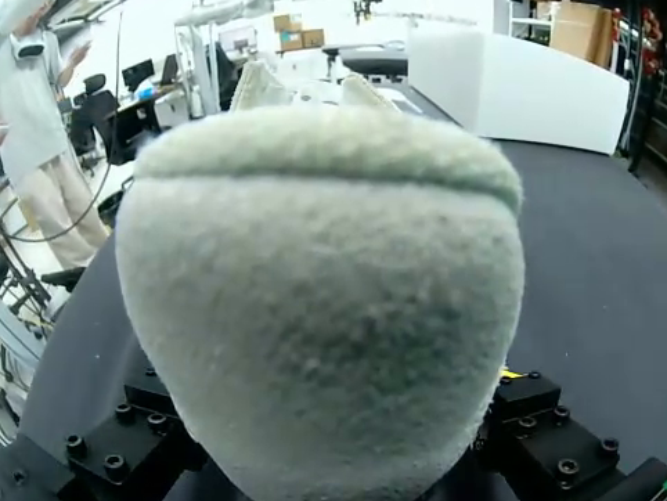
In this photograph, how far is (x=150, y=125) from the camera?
1638 mm

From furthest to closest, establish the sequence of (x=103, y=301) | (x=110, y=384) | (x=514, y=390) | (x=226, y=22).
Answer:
(x=226, y=22) → (x=103, y=301) → (x=110, y=384) → (x=514, y=390)

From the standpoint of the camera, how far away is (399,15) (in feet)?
8.828

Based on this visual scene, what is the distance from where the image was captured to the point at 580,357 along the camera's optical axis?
107mm

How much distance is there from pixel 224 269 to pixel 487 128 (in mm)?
382

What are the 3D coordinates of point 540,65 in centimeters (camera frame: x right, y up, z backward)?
(25.3, 23.3, -24.1)

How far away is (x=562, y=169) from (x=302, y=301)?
372 millimetres

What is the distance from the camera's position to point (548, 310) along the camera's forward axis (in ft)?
0.435

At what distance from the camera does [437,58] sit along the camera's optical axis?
1.239 ft

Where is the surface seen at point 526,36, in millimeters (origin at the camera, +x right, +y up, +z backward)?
(2839, 3249, -2775)

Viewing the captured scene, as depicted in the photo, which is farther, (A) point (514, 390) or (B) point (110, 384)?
(B) point (110, 384)

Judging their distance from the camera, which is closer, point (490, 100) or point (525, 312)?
point (525, 312)

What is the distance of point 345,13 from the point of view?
2.960m

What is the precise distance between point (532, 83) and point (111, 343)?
0.488 meters

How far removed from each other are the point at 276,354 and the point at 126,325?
0.170 metres

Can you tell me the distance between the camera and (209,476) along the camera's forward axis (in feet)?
0.289

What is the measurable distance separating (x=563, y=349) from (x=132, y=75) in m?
4.614

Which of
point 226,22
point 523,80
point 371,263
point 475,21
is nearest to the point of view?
point 371,263

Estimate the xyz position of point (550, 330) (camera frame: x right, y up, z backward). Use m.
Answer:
(0.118, -0.043, -0.123)

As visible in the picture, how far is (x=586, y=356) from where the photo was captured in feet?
0.348

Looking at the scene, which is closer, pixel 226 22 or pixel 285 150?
pixel 285 150

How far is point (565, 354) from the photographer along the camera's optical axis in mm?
111

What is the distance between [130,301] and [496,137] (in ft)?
1.326
